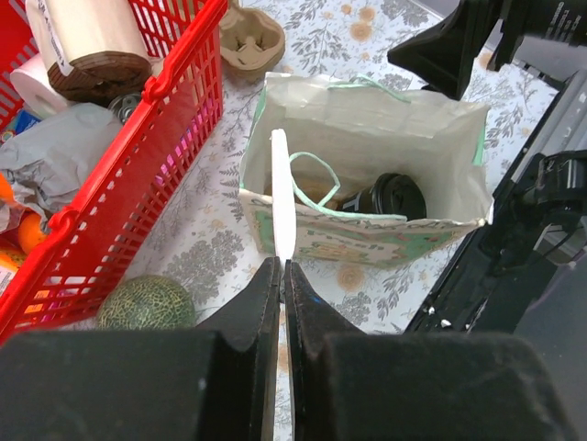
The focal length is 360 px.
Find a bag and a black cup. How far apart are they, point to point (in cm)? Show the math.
Bag: at (365, 130), depth ≈ 37.0 cm
Black cup: at (394, 195), depth ≈ 42.7 cm
Difference in the image plane ≈ 7.8 cm
Depth difference = 42.7 - 37.0 = 5.7 cm
Straight-line distance = sqrt(difference in the image plane^2 + depth difference^2) = sqrt(7.8^2 + 5.7^2) = 9.7 cm
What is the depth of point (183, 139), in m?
0.497
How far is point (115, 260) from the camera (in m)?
0.472
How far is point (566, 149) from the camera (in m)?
0.596
